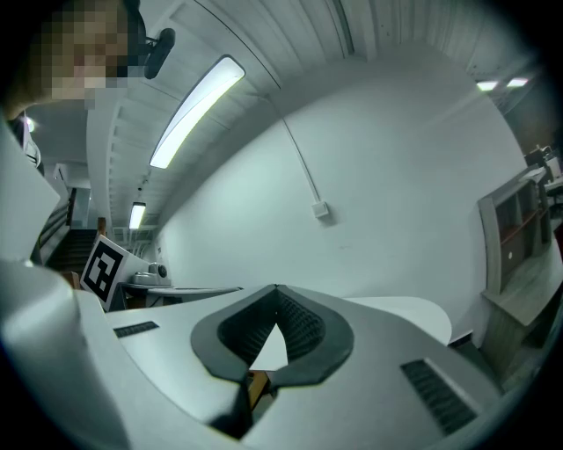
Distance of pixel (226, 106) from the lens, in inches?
41.4in
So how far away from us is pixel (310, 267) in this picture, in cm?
87.7cm
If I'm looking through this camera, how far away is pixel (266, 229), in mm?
1054mm
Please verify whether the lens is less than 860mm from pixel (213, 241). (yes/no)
no
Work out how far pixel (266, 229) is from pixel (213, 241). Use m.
0.739m
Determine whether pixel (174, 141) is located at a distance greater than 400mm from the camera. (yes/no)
yes
